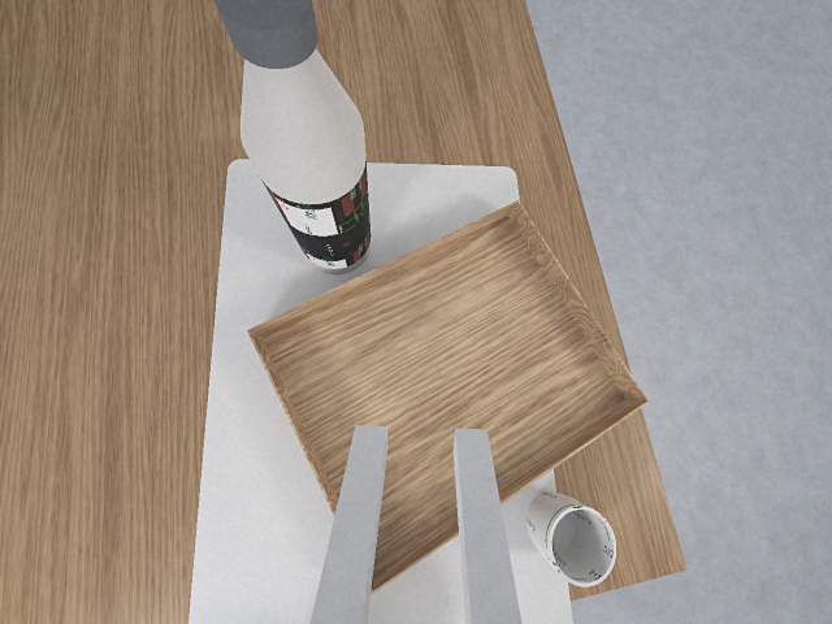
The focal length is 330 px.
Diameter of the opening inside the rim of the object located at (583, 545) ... 4.3 centimetres
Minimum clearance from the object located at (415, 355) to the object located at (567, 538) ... 1.9 centimetres
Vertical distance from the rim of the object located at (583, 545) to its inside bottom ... 3.8 centimetres
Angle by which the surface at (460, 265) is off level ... 0 degrees
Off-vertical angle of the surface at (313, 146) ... 24 degrees
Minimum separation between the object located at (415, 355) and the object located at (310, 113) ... 1.5 centimetres
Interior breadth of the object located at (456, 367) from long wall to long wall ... 19.4 centimetres
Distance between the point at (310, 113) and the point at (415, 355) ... 18.8 centimetres
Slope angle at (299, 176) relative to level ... 68 degrees
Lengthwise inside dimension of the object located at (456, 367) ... 24.4 centimetres
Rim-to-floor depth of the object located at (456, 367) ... 2.3 centimetres
